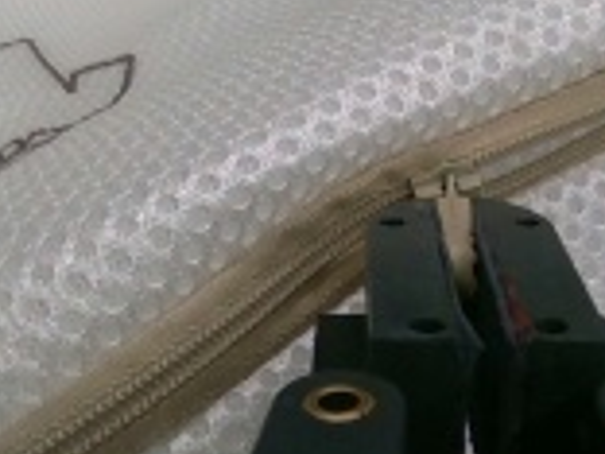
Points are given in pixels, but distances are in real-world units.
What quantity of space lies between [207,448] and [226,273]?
0.86 inches

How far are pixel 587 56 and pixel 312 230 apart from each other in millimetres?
51

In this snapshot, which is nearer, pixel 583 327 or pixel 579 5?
pixel 583 327

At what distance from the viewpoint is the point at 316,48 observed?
0.460ft

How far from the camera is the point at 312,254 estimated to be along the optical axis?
0.367 feet

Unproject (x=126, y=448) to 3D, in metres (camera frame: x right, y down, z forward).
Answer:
(-0.021, 0.026, 0.102)

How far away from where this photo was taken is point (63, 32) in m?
0.222

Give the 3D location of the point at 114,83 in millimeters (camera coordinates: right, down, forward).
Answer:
(-45, -35, 208)

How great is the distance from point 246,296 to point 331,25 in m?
0.059

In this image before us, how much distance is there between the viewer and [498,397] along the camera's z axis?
0.079m

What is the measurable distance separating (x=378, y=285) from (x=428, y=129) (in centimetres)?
3.7

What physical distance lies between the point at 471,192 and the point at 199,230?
4.1 cm

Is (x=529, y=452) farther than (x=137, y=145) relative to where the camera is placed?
No

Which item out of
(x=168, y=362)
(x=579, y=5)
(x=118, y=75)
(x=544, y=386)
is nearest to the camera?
(x=544, y=386)

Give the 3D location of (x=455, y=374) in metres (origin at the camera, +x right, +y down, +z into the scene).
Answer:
(0.014, 0.014, 0.076)

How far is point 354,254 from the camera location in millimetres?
114

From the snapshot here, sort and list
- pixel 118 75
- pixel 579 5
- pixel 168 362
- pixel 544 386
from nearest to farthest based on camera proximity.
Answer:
1. pixel 544 386
2. pixel 168 362
3. pixel 579 5
4. pixel 118 75

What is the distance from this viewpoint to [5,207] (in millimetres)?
123

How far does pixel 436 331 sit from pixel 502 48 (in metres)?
0.056

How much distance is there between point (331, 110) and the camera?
0.365 feet

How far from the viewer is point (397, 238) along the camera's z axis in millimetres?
98

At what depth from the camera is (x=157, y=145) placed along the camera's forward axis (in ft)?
0.378
